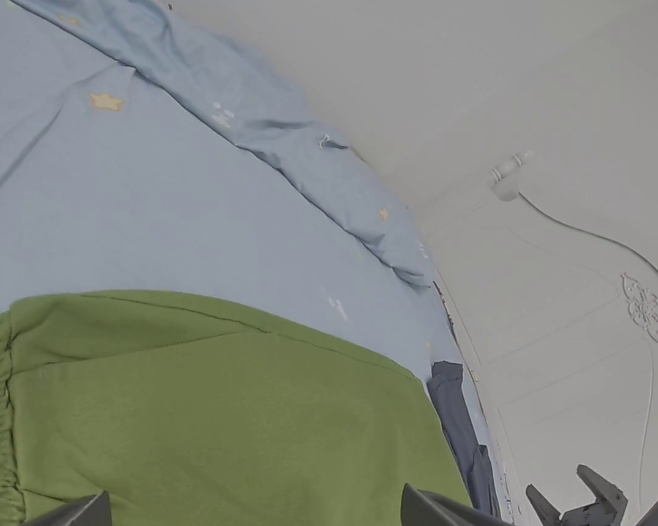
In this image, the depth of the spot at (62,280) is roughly 119 millimeters.
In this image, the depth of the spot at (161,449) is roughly 100 millimeters.
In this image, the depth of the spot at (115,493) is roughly 74 millimeters.
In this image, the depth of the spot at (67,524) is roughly 40 millimeters.
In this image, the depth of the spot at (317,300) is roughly 327 millimeters.
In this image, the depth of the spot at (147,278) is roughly 165 millimeters.
